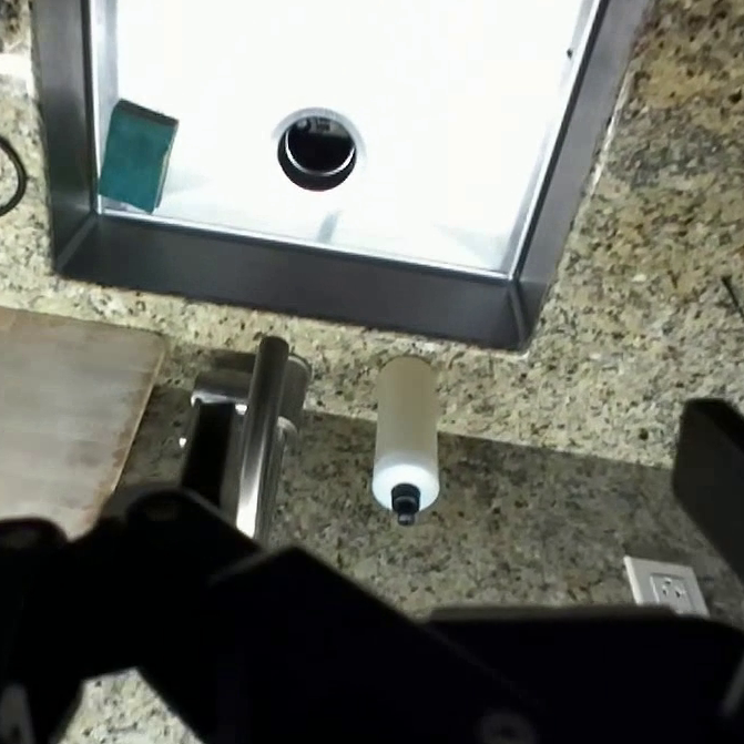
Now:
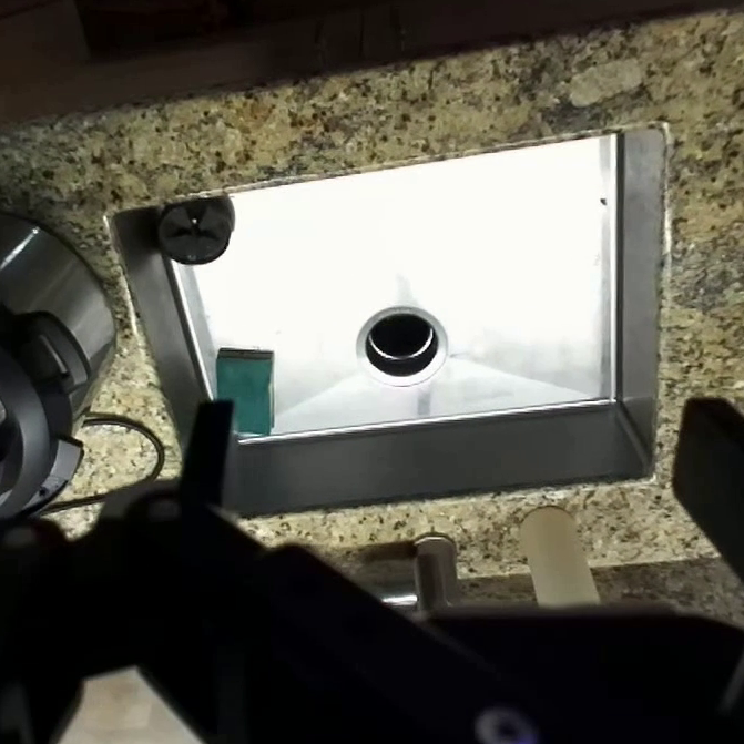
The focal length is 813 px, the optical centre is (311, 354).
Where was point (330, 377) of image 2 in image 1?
[234, 170]
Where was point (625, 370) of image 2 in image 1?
[532, 248]
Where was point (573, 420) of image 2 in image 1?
[466, 285]
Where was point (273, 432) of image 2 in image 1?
[157, 213]
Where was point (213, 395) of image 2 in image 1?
[101, 147]
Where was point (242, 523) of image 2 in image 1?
[95, 290]
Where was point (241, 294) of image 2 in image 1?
[160, 41]
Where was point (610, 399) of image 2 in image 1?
[507, 275]
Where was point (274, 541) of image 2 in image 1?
[126, 320]
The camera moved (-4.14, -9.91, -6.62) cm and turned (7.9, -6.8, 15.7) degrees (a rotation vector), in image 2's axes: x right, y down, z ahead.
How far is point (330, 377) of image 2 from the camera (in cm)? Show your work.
In image 1: (234, 170)
Lens distortion: small
Corrected for the turn = (234, 170) rotated by (-7.9, 6.8, -15.7) degrees = (300, 298)
Shift in y = 298 − 377 = -79 px
Pixels from centre = 298 − 354 = -56 px
Depth = (focal length × move down − pixels from centre × move ahead) ÷ shift = (813 × (-9.91) − (-56) × (-6.62)) ÷ (-79) = (-8056.83 − 370.72) ÷ (-79) = -8427.55 ÷ (-79) = 106.7 cm
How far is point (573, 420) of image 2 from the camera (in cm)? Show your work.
In image 1: (466, 285)
Lens distortion: small
Corrected for the turn = (466, 285) rotated by (-7.9, 6.8, -15.7) degrees = (557, 342)
Shift in y = 342 − 420 = -78 px
Pixels from centre = 342 − 354 = -12 px
Depth = (focal length × move down − pixels from centre × move ahead) ÷ shift = (813 × (-9.91) − (-12) × (-6.62)) ÷ (-78) = (-8056.83 − 79.44) ÷ (-78) = -8136.27 ÷ (-78) = 104.3 cm
